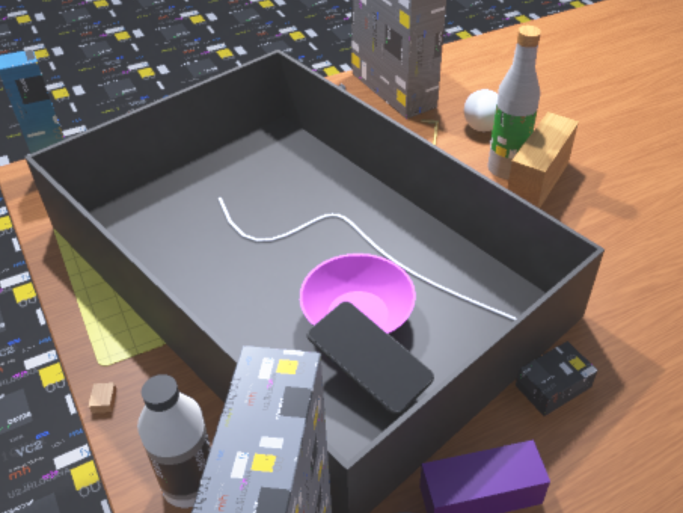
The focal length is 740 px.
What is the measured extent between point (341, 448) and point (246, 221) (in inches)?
15.17

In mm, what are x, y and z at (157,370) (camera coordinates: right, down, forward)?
(-210, 131, 882)

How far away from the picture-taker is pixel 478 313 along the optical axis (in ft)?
3.029

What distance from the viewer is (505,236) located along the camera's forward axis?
949mm

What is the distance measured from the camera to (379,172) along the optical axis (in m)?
1.101

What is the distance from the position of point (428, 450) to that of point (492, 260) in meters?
0.313

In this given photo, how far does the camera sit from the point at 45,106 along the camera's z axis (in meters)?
1.051

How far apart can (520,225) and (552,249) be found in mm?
51

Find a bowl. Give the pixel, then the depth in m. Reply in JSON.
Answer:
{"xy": [361, 287], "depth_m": 0.949}

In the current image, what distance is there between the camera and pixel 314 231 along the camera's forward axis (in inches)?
40.78

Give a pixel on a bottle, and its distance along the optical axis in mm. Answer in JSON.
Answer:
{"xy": [516, 104], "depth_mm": 1022}

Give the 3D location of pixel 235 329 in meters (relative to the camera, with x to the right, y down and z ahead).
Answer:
(-0.126, 0.088, 0.916)

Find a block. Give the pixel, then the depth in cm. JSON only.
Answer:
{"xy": [483, 483], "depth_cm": 71.6}

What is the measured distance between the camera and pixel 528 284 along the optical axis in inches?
37.61

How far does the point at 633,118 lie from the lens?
1.225 metres

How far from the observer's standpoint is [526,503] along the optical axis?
0.737 metres
